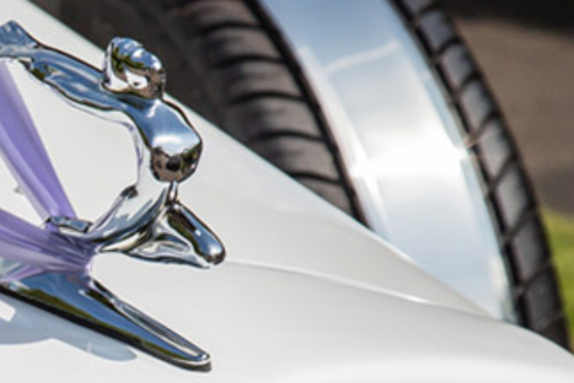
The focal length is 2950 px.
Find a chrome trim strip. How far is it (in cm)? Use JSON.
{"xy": [355, 80], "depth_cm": 176.4}
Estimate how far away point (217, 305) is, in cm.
131.0
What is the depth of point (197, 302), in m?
1.310
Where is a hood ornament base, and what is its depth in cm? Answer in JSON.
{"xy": [87, 307], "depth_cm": 128.0}
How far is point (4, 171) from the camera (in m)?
1.406
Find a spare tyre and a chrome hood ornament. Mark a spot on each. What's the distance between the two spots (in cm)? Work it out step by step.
Spare tyre: pixel (300, 61), depth ~ 177.4 cm
Chrome hood ornament: pixel (131, 206), depth ~ 129.4 cm
Difference across the image ~ 18.3 cm
Depth difference = 177.4 - 129.4 = 48.0 cm
Total distance = sqrt(difference across the image**2 + depth difference**2) = sqrt(18.3**2 + 48.0**2) = 51.4 cm
